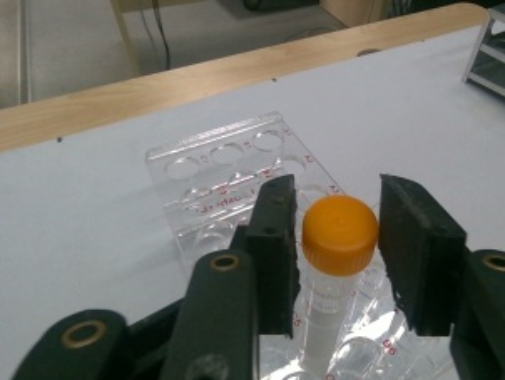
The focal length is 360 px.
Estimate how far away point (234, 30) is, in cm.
192.5
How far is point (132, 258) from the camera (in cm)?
22.7
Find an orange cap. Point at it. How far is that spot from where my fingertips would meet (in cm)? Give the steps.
Where the fingertips would meet: at (331, 225), depth ~ 11.4 cm
Orange cap: at (341, 228), depth ~ 8.5 cm
Ahead = object depth - fingertip depth = 8.5 - 11.4 = -2.9 cm
Right of the fingertips ~ 0.0 cm
Down from the fingertips ~ -0.1 cm
Total distance = sqrt(ahead**2 + right**2 + down**2) = sqrt((-2.9)**2 + 0.0**2 + (-0.1)**2) = 2.9 cm
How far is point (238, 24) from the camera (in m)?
1.98
